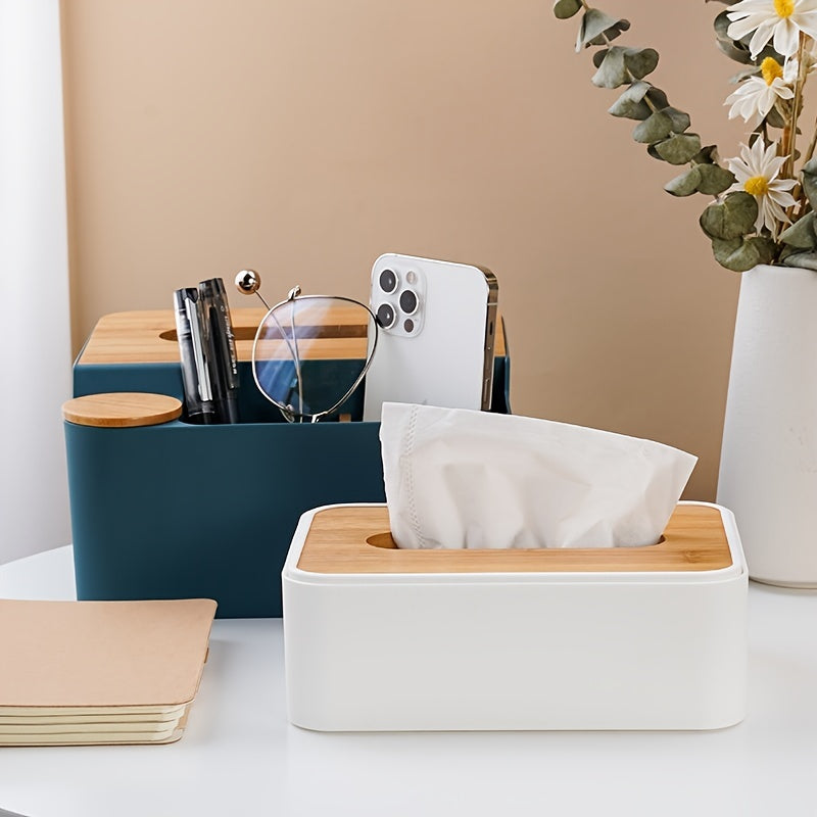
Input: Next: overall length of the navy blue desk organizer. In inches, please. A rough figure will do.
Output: ~10 in.
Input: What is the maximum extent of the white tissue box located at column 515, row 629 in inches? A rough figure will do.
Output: ~9 in.
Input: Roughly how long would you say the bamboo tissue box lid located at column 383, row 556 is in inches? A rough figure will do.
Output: ~8 in.
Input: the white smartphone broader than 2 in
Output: Yes.
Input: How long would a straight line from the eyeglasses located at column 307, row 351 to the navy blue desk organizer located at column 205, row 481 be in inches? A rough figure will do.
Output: ~4 in.
